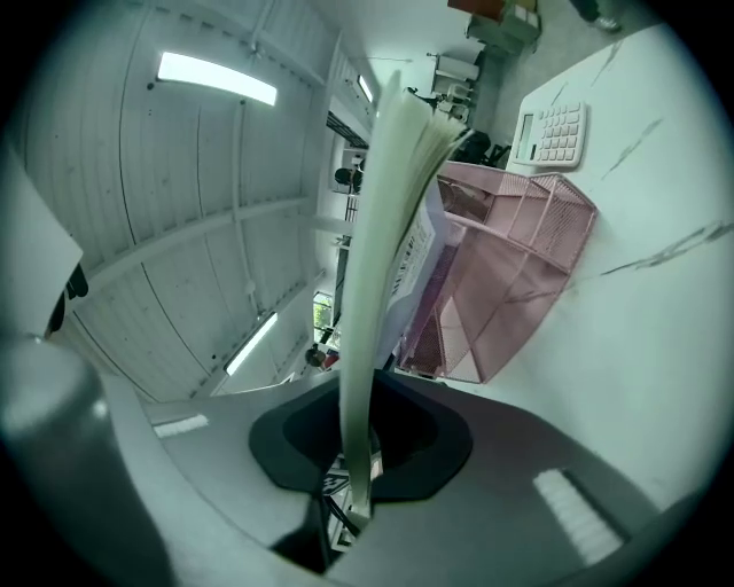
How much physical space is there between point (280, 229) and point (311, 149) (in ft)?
4.850

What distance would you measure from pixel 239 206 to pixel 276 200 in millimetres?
686

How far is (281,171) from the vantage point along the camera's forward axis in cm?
216.2

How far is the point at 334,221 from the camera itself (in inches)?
118.61

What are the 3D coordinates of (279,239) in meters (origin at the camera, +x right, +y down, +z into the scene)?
(-1.516, -0.825, 2.707)

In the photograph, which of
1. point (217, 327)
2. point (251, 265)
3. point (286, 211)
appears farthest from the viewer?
point (286, 211)

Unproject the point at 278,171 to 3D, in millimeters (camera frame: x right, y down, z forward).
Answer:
(-1320, -1696, 2093)

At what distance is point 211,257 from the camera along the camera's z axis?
1.548 metres

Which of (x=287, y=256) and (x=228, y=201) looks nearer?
(x=228, y=201)

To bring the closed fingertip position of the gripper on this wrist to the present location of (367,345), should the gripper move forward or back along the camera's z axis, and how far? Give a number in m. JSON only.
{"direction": "back", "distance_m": 0.030}

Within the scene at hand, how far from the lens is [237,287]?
6.822 ft

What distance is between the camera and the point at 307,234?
10.680 ft

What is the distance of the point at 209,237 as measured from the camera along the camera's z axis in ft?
4.749

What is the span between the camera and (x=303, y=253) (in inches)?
137.93

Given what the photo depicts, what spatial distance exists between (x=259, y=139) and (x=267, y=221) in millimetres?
1150

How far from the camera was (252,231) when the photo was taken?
2.065 metres

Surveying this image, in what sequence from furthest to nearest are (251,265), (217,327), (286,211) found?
(286,211), (251,265), (217,327)

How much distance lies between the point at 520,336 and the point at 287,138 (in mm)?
3180

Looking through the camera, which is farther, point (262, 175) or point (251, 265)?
point (251, 265)

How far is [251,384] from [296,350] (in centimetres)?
160.9

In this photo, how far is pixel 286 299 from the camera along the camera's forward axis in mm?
3339

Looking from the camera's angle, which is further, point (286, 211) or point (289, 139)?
point (286, 211)

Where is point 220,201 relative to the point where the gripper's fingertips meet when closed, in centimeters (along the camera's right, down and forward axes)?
(-159.9, -99.3, 133.0)

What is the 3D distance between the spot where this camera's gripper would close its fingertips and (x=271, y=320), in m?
2.880

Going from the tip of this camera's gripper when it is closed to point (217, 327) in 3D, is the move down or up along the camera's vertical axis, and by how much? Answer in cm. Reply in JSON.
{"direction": "down", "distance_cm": 46.9}

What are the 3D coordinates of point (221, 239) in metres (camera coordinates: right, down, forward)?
(-1.690, -0.560, 1.618)

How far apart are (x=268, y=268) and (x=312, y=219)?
1.199 m
